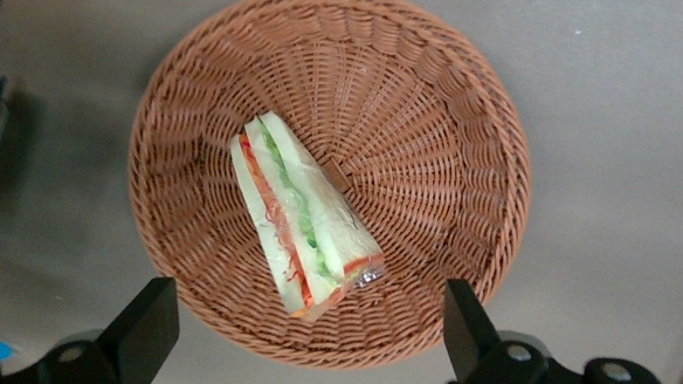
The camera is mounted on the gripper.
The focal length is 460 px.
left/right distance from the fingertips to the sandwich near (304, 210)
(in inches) Best guess: 0.6 in left.
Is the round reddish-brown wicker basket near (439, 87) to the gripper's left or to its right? I'd say right.
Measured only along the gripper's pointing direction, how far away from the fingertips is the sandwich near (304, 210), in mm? 131 mm.
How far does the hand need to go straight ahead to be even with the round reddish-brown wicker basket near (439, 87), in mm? I'd say 188 mm.
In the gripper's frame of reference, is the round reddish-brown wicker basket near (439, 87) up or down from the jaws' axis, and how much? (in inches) Go 2.4 in up.
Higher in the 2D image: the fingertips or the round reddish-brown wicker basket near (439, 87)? The round reddish-brown wicker basket near (439, 87) is higher in the 2D image.
